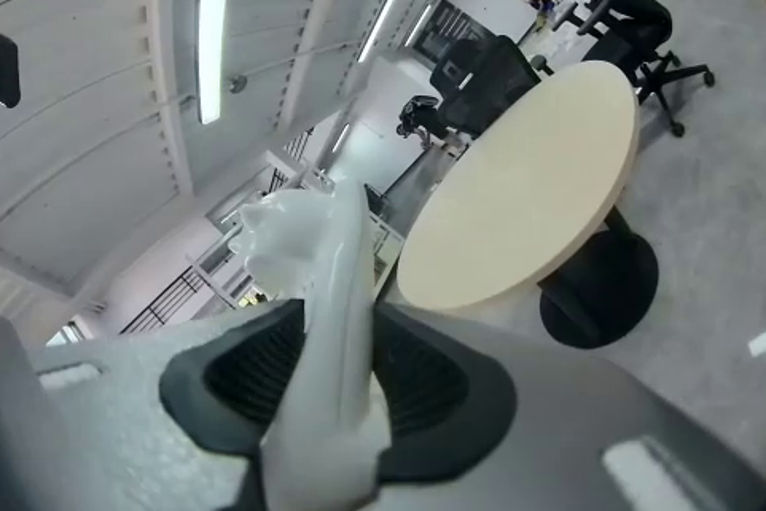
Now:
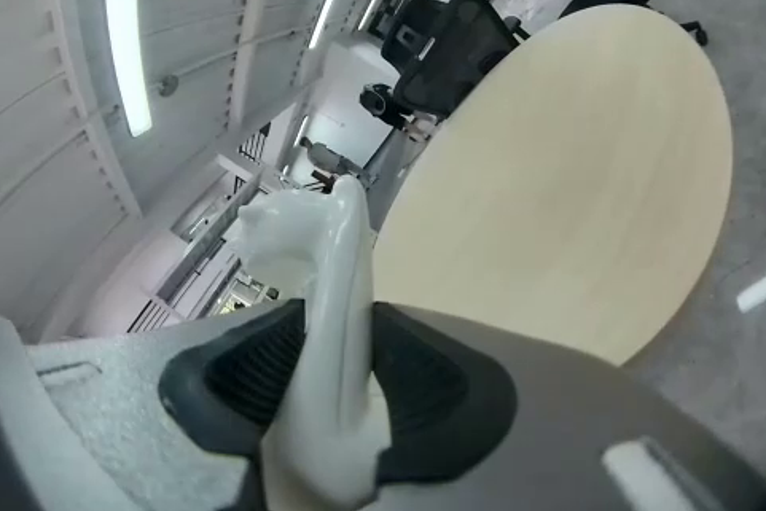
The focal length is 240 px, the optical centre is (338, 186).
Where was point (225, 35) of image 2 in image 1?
[287, 44]
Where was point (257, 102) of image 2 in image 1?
[306, 107]
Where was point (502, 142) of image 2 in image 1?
[512, 155]
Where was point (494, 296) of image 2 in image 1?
[491, 241]
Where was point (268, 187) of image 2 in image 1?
[308, 184]
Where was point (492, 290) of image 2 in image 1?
[491, 238]
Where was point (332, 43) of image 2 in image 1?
[378, 58]
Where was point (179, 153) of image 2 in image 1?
[232, 145]
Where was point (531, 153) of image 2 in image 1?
[527, 161]
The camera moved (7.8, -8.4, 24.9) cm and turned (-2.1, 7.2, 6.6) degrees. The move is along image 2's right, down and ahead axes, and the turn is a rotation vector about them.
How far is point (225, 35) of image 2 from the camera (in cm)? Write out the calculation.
Same point in image 1: (287, 44)
Lens distortion: too large to triangulate
Estimated depth: about 225.3 cm
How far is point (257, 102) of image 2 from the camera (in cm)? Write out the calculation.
Same point in image 1: (306, 107)
Lens distortion: small
With the camera's turn undone = (306, 107) rotated by (2.1, -7.2, -6.6) degrees = (264, 101)
Disparity in x = 264 - 257 = 7 px, too small to triangulate
Estimated depth: about 387.8 cm
